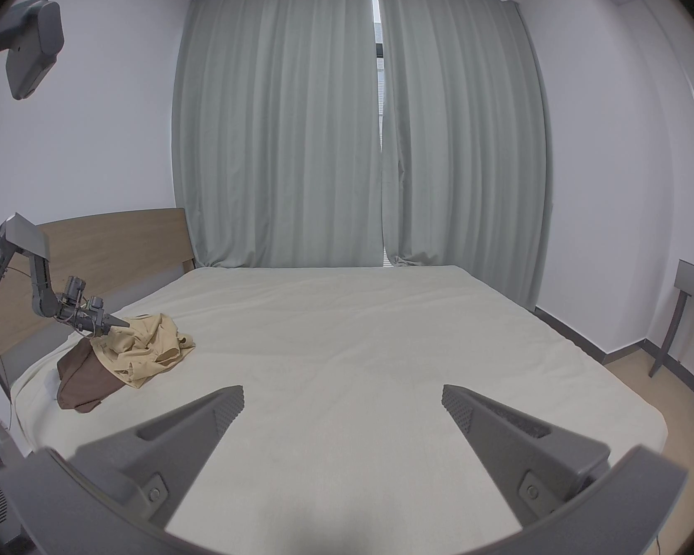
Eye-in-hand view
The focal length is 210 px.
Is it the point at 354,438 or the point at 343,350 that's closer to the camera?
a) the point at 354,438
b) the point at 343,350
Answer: a) the point at 354,438
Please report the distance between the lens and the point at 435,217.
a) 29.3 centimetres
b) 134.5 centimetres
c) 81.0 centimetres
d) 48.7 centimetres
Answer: b) 134.5 centimetres
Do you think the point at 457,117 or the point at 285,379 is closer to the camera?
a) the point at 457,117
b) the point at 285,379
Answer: b) the point at 285,379
